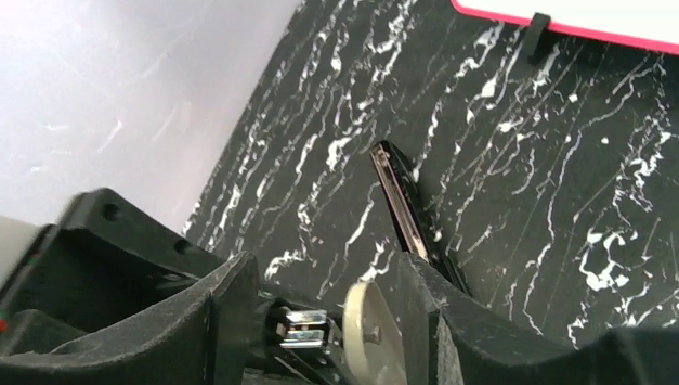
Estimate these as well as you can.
(1) Quick one: depth of the surface at [237, 328]? Use cm.
Solution: 11.6 centimeters
(2) For my depth test, please say which of the surface at [432, 248] and the surface at [146, 332] is the farther object.
Solution: The surface at [432, 248]
(3) Along the viewing direction, how far away is the surface at [324, 368]? Use cm.
Solution: 18.1 centimeters
